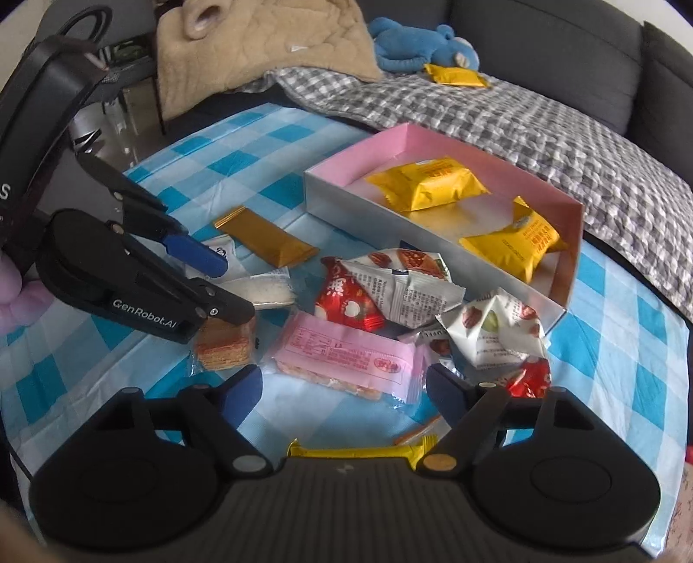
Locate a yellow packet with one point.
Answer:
[360,451]

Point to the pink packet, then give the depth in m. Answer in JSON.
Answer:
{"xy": [347, 360], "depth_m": 0.183}

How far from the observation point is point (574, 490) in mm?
39

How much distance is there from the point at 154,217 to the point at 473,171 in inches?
13.89

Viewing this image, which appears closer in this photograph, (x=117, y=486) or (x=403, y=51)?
(x=117, y=486)

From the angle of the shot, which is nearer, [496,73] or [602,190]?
[602,190]

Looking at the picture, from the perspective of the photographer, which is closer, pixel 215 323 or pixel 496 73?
pixel 215 323

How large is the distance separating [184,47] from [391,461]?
3.011 feet

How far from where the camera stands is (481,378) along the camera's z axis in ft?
0.65

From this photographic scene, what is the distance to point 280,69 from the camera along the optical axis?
0.50m

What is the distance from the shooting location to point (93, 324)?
0.22m

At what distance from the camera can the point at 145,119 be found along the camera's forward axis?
201.3cm

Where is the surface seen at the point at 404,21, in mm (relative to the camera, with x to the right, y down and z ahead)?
(181, -810, 687)

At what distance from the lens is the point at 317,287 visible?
0.26 meters

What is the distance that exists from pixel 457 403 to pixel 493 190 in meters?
0.34

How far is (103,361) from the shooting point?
7.99 inches

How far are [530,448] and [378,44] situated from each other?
847 millimetres

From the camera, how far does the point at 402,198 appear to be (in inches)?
11.59

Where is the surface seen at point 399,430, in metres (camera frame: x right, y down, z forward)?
(0.034, 0.084, 0.185)
